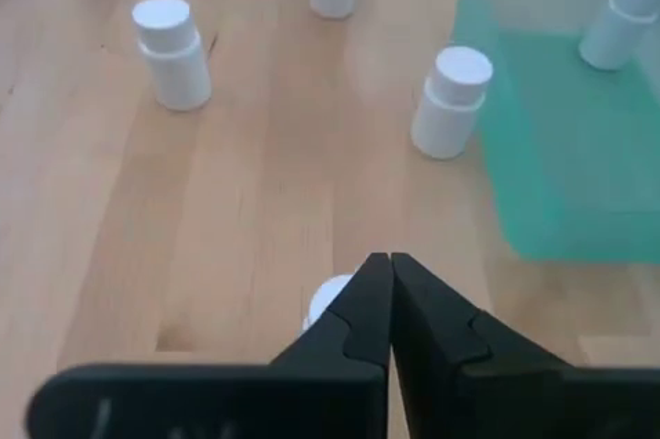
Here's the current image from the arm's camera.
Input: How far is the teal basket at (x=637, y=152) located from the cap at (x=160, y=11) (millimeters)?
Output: 347 mm
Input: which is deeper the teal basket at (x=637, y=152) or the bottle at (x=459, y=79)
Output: The teal basket
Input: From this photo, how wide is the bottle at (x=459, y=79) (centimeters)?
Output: 3.5 cm
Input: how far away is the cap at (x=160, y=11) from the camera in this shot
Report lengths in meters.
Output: 0.274 m
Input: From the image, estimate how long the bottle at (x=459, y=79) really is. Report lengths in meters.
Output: 0.074 m
